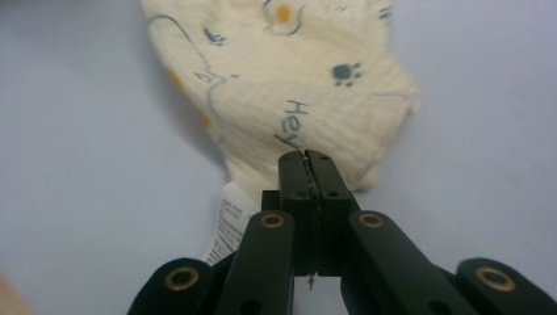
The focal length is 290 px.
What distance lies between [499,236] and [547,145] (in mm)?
66

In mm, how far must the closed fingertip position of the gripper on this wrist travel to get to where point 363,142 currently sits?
30

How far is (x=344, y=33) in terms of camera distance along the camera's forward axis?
0.544 feet

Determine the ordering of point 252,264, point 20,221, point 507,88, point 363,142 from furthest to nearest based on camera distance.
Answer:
point 507,88 → point 20,221 → point 363,142 → point 252,264

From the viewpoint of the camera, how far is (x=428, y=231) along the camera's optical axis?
13.5 centimetres

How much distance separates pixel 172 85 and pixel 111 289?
0.382ft

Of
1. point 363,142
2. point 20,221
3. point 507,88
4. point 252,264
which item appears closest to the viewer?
point 252,264

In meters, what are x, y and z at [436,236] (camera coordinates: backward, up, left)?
(-0.134, -0.038, -0.075)

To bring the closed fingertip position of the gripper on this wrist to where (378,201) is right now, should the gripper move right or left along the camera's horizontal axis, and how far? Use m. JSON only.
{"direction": "right", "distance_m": 0.042}

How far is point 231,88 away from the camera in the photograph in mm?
135

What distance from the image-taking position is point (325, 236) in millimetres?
78

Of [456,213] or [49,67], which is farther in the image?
[49,67]

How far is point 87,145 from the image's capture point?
0.527 ft

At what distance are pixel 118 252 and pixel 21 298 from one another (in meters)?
0.044

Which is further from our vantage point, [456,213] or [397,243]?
[456,213]

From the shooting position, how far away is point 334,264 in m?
0.078

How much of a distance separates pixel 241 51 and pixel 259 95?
5.1cm

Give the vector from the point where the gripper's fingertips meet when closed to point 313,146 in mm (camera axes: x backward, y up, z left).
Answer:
(-7, 11, -6)

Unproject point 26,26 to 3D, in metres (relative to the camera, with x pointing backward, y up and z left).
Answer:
(-0.205, 0.094, 0.181)

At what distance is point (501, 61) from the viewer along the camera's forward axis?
18.4 cm

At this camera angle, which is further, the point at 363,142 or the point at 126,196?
the point at 126,196

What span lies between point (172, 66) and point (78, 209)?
88mm

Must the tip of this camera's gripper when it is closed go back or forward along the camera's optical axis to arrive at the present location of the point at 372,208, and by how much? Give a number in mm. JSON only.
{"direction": "forward", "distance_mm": 27}

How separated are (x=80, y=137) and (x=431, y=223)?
194 millimetres

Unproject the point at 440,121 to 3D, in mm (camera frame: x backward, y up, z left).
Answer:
(-163, 21, -93)

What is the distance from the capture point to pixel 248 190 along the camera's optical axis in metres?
0.130

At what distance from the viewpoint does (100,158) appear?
6.17 inches
